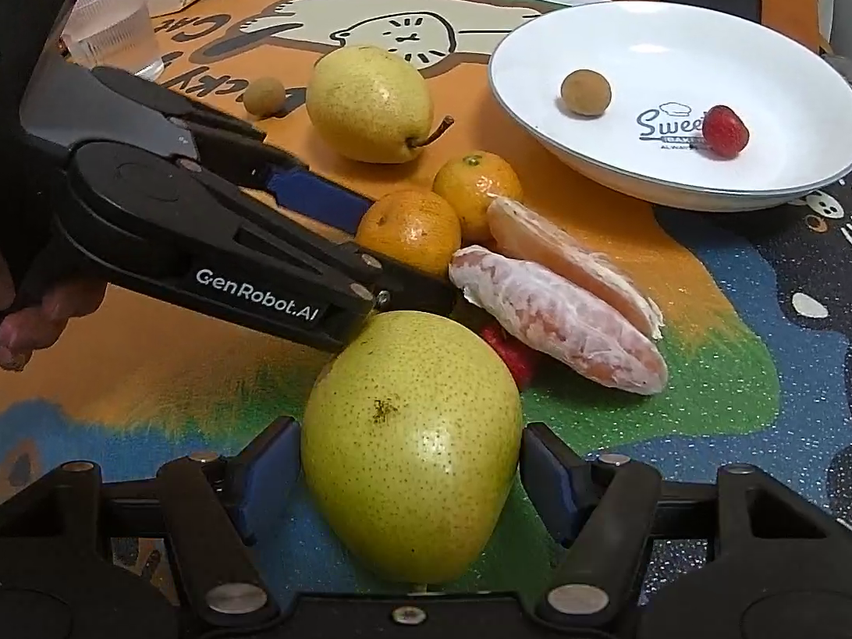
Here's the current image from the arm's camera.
### If the camera's axes are x forward, y right, z up, what are the coordinates of the green-yellow pear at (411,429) relative to the camera, in centimeters?
[12.0, 0.1, -2.9]

